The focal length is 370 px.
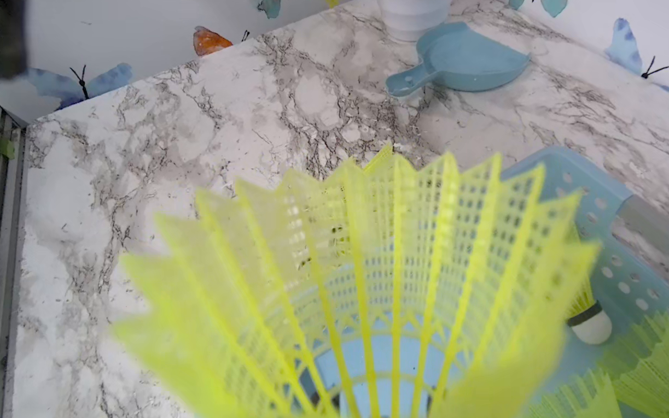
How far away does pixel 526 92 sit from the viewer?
1.410 ft

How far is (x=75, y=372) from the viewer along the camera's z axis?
321 millimetres

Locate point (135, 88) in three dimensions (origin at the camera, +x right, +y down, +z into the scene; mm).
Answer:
(-283, -163, 565)

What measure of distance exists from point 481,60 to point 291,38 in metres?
0.293

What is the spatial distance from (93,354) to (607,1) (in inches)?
25.70

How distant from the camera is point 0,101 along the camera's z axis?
1.943ft

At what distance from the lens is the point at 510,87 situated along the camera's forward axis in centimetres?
44.0

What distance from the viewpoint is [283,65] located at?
54.5cm

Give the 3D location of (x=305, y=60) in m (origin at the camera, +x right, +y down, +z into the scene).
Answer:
(-0.039, -0.204, 0.544)

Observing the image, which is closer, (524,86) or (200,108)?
(524,86)

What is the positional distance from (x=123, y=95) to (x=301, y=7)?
332mm

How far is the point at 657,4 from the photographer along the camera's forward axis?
375mm

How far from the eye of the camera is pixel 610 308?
266 millimetres

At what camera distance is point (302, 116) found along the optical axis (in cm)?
47.0

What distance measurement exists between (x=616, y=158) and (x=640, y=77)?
5.89 inches

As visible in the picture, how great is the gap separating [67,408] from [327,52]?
47.7 cm

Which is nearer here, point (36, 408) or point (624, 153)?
point (36, 408)

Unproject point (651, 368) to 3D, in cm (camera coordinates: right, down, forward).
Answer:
(18.8, 8.8, 19.8)

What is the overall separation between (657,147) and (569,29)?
0.222 meters

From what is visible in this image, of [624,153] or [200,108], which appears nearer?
[624,153]

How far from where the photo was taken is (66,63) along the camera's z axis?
23.40 inches

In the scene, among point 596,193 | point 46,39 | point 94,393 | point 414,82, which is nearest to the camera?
point 596,193

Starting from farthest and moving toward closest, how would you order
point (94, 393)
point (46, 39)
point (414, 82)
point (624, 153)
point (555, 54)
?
point (46, 39) > point (555, 54) > point (414, 82) > point (624, 153) > point (94, 393)
